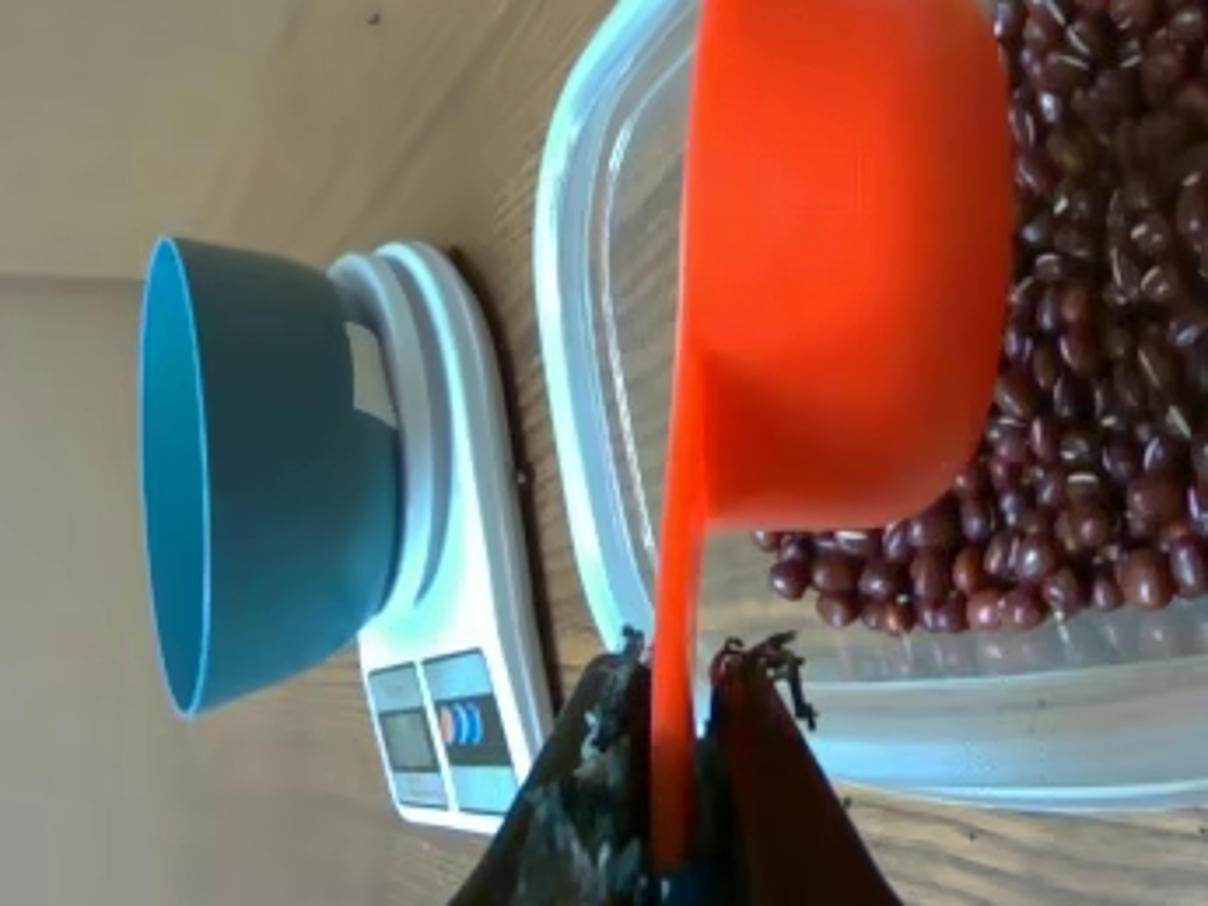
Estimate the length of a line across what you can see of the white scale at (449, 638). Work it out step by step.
Actual size ≈ 21.2 cm
Edge pixels: (387, 248), (479, 832)
Size in pixels = sqrt((479 - 387)^2 + (832 - 248)^2) = 591 px
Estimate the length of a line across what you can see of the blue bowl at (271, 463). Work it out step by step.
Actual size ≈ 13.9 cm
Edge pixels: (269, 257), (269, 683)
Size in pixels = 683 - 257 = 426 px
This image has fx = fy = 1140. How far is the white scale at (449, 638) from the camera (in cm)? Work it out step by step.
Distance = focal length * actual size / size in pixels = 1140 * 21.2 / 591 = 40.9 cm
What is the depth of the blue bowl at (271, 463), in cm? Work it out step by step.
Distance = focal length * actual size / size in pixels = 1140 * 13.9 / 426 = 37.2 cm
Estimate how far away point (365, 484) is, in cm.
36.5
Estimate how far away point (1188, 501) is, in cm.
14.3
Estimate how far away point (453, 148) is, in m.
0.448
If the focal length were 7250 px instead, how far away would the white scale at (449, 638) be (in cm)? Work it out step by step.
Distance = focal length * actual size / size in pixels = 7250 * 21.2 / 591 = 260.1 cm
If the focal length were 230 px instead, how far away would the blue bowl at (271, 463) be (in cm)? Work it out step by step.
Distance = focal length * actual size / size in pixels = 230 * 13.9 / 426 = 7.5 cm
